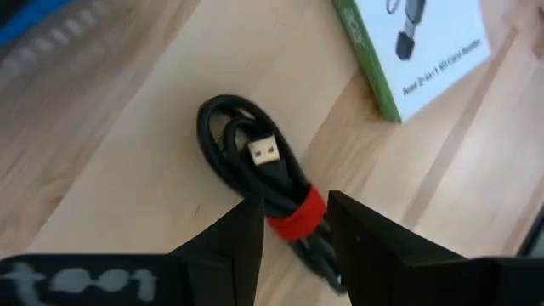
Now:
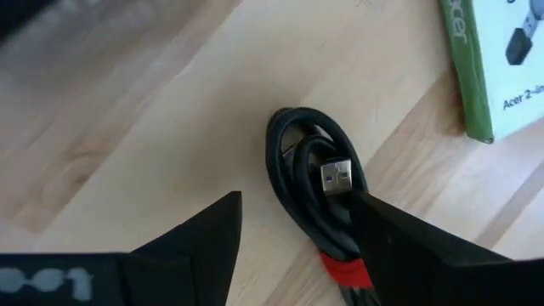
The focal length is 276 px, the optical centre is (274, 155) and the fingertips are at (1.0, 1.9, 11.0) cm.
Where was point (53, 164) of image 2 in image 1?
[29, 190]
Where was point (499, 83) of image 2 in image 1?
[396, 75]
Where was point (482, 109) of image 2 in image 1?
[387, 97]
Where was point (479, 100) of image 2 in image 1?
[384, 90]
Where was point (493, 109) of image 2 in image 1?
[395, 96]
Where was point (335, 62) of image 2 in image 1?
[263, 72]
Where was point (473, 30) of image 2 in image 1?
[367, 36]
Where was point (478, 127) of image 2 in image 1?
[389, 111]
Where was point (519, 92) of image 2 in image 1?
[413, 80]
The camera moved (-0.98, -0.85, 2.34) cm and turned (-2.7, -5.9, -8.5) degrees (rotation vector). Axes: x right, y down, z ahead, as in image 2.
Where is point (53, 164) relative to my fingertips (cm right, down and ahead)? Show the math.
Same point in image 1: (29, 190)
Lens distortion: small, but the shift is too small to rely on once the turn is undone
Depth by eye ~ 9.7 cm
Right of the camera = (x - centre x) * depth / focal length = (53 - 274) * 9.7 / 276 = -7.8 cm
Down from the camera = (y - centre y) * depth / focal length = (164 - 155) * 9.7 / 276 = 0.3 cm
From the fingertips = (right, down, depth) - fingertips = (-7.8, 0.3, 9.7) - (1.0, 1.9, 11.0) = (-8.8, -1.6, -1.3) cm
Between the fingers? no
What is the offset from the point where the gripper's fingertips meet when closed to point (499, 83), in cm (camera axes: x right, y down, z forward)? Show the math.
Same point in image 1: (396, 75)
Lens distortion: small
Corrected for the turn = (396, 75) rotated by (2.7, 5.9, 8.5) degrees = (446, 78)
Parallax in x = 446 - 499 = -53 px
Pixels from centre = 446 - 274 = 172 px
Depth = (focal length * move right - pixels from centre * move ahead) / parallax = (276 * (-0.98) - 172 * 2.34) / (-53) = (-270.48 - 402.48) / (-53) = -672.96 / (-53) = 12.7 cm
Right of the camera ~ 10.5 cm
Down from the camera ~ -3.4 cm
From the fingertips = (right, down, depth) - fingertips = (10.5, -3.4, 12.7) - (1.0, 1.9, 11.0) = (9.5, -5.3, 1.7) cm
Between the fingers? no
